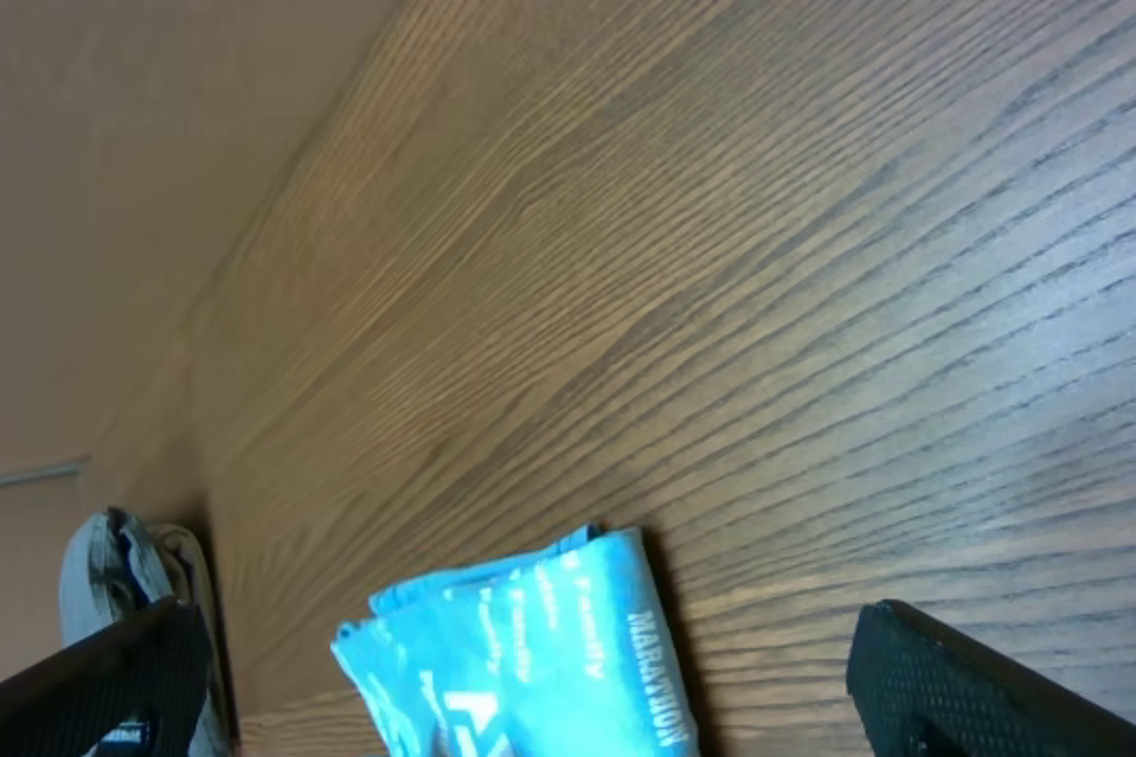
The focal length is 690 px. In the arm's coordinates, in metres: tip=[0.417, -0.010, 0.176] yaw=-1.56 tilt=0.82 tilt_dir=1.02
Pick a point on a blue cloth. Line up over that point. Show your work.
Blue cloth: at (508, 662)
Going straight down, the gripper lands at: (906, 474)
Offset right in the image ≈ -0.157 m
Offset up in the image ≈ -0.101 m
Image right, in the arm's axes = (cos(yaw), sin(yaw)) = (cos(-1.56), sin(-1.56)) = (0.011, -1.000)
Image up, in the arm's axes = (-sin(yaw), cos(yaw)) = (1.000, 0.011)
Move = offset right × image right + offset up × image up = -0.157 × (0.011, -1.000) + (-0.101) × (1.000, 0.011) = (-0.103, 0.156) m
Target = tip + move = (0.417, -0.010) + (-0.103, 0.156) = (0.314, 0.146) m
Length of the move = √((-0.103)² + 0.156²) = 0.187 m
Lined up already (within 0.02 m)? 0.187 ≥ 0.02, so no
